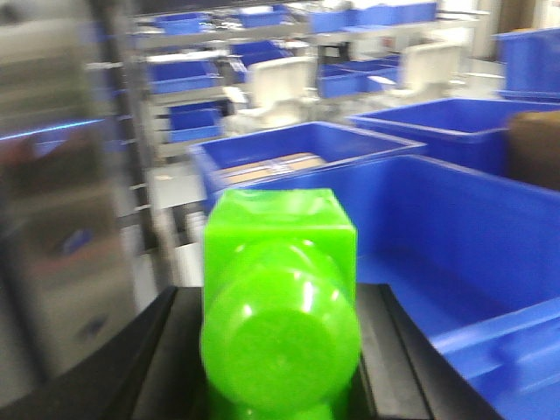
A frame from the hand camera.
Input: Camera-to-point at (x=237, y=328) range (millimeters)? Format: JSON
Output: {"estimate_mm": 78}
Input: Which one is more distant from the lens: the blue bin located at (x=455, y=237) or the point at (x=129, y=108)? Format: JSON
Output: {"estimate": "point at (x=129, y=108)"}
Input: Compute the depth of the green block located at (x=280, y=290) in camera coordinates. (Unit: millimeters) Format: JSON
Output: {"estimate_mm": 79}
Input: What's the spatial distance between the blue bin located at (x=455, y=237) and the point at (x=521, y=336) (millimeters)? Format: JSON
Output: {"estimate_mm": 326}
Input: Which is nearer to us in this shot, the point at (x=213, y=283) or the point at (x=479, y=319)? Format: JSON
Output: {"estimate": "point at (x=213, y=283)"}
Input: If you measured from the camera, would the point at (x=521, y=336) or the point at (x=529, y=270) be closer? Format: JSON
Output: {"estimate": "point at (x=521, y=336)"}
Input: camera to the point at (x=164, y=321) distance pls
(Unit: millimeters) Format: JSON
Output: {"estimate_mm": 98}
